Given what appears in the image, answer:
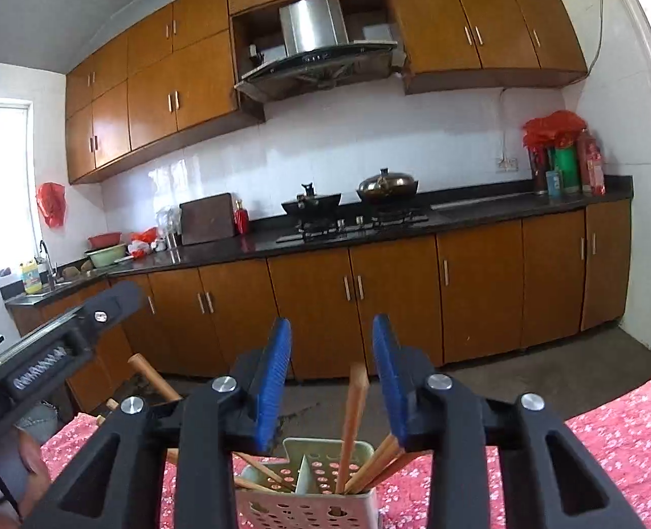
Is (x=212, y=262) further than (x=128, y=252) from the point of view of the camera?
No

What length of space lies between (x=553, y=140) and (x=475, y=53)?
68.0 cm

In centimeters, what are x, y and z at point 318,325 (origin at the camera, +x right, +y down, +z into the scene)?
(-3.2, 29.6, 149.5)

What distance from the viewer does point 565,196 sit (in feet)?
4.18

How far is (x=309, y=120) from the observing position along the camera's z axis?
5.945ft

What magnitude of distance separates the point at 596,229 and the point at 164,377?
2.69 metres

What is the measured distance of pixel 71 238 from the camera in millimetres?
1875

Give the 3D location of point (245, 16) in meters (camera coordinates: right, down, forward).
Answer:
(-0.486, -1.453, 1.380)

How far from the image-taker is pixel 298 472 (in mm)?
269

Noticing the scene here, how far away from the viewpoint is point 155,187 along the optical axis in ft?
6.97

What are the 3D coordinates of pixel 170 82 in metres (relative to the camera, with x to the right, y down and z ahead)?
(-0.954, -1.087, 1.500)

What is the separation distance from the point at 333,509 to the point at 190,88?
194.2 centimetres

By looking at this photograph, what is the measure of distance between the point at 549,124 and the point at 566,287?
97.8cm

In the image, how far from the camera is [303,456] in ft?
0.87

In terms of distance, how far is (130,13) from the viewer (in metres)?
1.51

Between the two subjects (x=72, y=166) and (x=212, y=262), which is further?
(x=72, y=166)

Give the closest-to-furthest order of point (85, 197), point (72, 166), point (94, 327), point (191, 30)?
point (94, 327), point (191, 30), point (72, 166), point (85, 197)

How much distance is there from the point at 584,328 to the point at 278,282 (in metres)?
1.67

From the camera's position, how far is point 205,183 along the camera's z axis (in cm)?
203.6

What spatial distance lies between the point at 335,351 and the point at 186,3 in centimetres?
231.2

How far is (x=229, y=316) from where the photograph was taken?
156.5 cm

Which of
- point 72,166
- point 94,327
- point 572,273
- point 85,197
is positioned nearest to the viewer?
point 94,327

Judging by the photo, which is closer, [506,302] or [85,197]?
[506,302]
